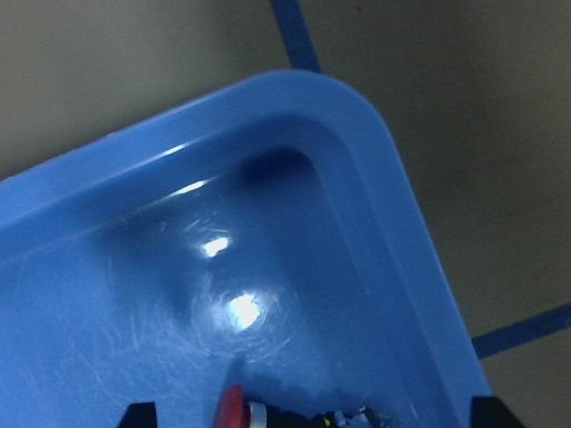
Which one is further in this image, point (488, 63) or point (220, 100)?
point (488, 63)

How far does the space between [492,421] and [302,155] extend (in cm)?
11.0

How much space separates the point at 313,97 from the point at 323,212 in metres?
0.049

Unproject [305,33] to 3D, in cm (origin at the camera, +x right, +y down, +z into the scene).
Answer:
(0.8, -6.7, 19.3)

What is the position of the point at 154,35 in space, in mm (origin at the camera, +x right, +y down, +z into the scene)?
(-48, -66, 189)

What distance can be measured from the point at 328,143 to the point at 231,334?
0.278 feet

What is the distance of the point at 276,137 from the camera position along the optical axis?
0.187m

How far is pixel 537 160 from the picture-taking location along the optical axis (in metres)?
0.204

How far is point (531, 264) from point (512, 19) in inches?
3.76

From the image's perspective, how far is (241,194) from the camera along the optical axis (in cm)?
19.7

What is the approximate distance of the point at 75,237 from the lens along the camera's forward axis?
0.195 m

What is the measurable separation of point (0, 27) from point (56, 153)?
49mm

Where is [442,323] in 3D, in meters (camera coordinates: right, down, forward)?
(0.054, 0.038, 0.179)

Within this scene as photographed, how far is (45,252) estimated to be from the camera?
0.194 meters

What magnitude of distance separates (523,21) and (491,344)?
0.127 metres

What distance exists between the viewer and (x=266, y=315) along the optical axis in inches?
7.99

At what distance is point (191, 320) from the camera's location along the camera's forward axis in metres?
0.201

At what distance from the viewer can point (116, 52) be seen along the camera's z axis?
0.621ft

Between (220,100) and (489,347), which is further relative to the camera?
(489,347)

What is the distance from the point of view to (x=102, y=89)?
190 millimetres

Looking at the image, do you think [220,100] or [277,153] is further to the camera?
[277,153]
